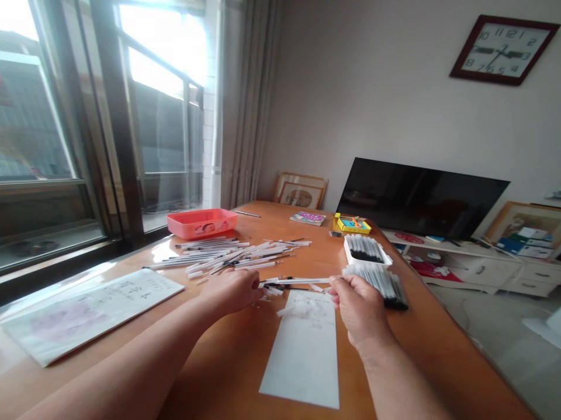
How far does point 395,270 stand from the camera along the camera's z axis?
0.544 metres

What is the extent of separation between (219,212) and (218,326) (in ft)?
1.839

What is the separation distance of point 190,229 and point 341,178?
4.470 ft

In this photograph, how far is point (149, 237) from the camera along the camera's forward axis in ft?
3.563

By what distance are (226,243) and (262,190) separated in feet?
4.033

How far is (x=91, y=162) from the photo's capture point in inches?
34.21

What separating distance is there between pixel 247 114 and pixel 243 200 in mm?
725

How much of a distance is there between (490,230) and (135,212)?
9.876ft

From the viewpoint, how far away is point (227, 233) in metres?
0.722

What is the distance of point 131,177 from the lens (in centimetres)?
88.6

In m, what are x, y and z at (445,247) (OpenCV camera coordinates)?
(1.493, 0.448, 1.483)

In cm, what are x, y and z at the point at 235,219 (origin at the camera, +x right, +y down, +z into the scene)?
(-16.6, 5.0, 73.3)

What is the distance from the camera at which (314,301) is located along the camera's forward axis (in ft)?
1.267

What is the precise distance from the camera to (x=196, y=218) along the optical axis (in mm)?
768

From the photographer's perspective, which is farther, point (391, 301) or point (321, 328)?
point (391, 301)

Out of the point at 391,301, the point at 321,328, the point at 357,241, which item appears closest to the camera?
the point at 321,328

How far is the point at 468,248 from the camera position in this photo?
1483 millimetres

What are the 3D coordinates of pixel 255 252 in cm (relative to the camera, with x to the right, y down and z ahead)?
(-7.4, 17.2, 58.1)

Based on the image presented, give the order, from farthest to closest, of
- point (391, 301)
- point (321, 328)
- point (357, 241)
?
point (357, 241), point (391, 301), point (321, 328)

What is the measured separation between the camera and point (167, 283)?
42.9 cm

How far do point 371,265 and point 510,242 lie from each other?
2.550 meters
